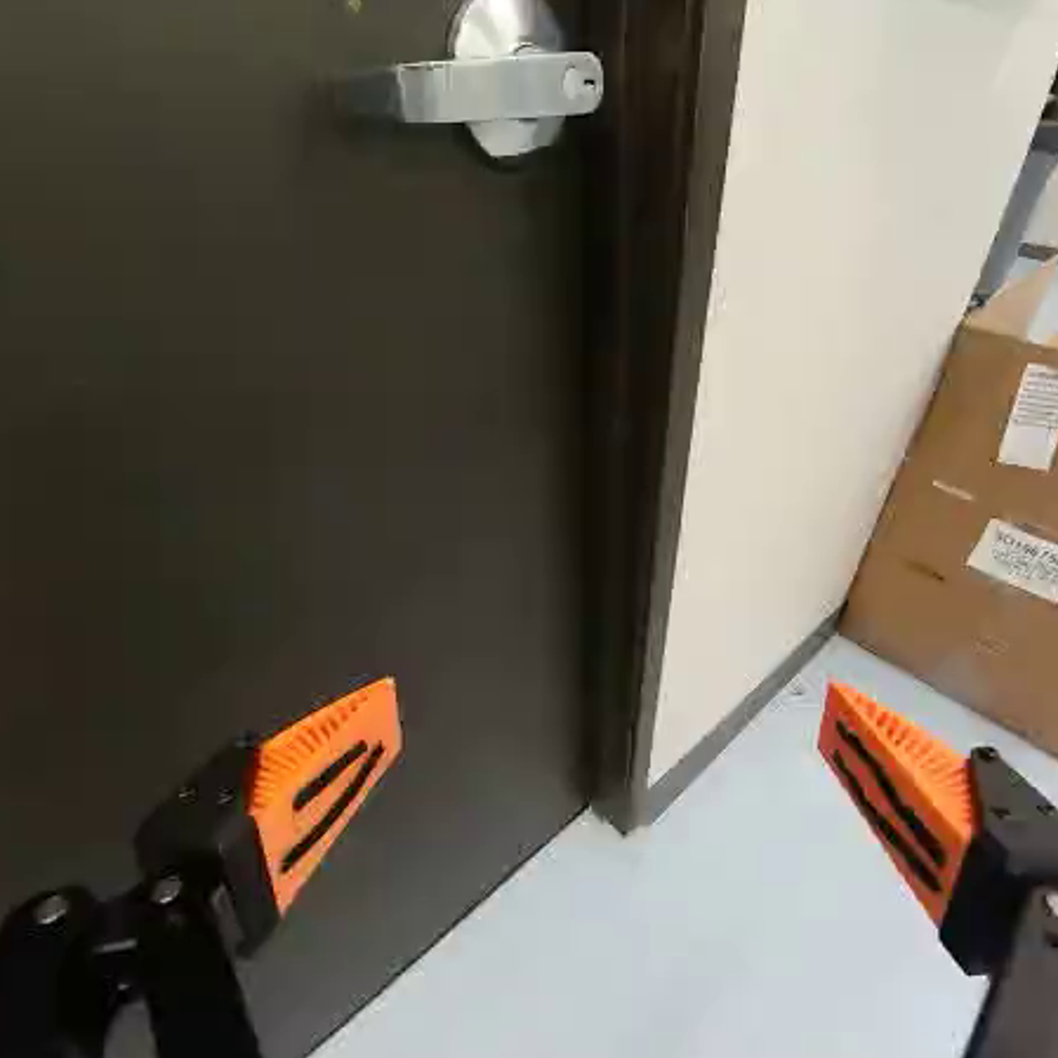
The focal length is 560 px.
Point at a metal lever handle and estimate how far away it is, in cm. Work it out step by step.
Location: (536, 83)
Endpoints: (338, 95), (601, 82)
Apparent size = √((601 − 338)² + (95 − 82)²) = 263 px
Physical size ≈ 13.6 cm
Distance from the camera = focal length × physical size ÷ apparent size = 560 × 13.6 ÷ 263 = 29.0 cm
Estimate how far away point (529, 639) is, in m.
0.62
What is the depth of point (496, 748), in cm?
66.4
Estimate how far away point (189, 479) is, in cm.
32.1
